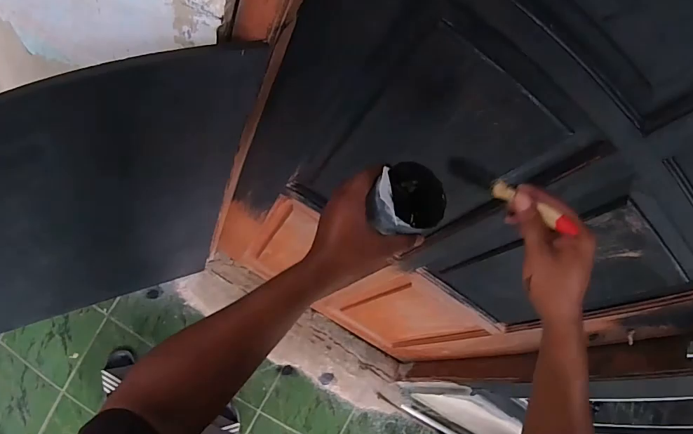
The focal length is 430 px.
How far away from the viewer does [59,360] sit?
3.712ft

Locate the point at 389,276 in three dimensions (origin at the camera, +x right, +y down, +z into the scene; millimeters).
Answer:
(101, 140, 1020)

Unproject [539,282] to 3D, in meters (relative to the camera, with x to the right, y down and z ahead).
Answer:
(0.183, 0.056, 0.379)

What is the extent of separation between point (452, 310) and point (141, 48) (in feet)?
2.812

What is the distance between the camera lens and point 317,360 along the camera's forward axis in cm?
143.6

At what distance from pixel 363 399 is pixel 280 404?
1.004 ft

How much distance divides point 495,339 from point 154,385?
872mm

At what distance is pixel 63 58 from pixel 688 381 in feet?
4.563

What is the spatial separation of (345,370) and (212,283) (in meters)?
0.551

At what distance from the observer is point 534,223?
388 mm

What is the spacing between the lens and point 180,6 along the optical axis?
16.87 inches

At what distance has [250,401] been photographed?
51.30 inches

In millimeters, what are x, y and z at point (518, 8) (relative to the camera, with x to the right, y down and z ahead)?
(171, -215, 374)

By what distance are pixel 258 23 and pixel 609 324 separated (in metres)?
0.745

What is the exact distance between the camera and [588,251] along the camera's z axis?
37.6 cm

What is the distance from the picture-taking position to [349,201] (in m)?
0.507

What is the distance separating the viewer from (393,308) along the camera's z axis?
1180 mm

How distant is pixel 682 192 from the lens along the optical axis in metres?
0.419
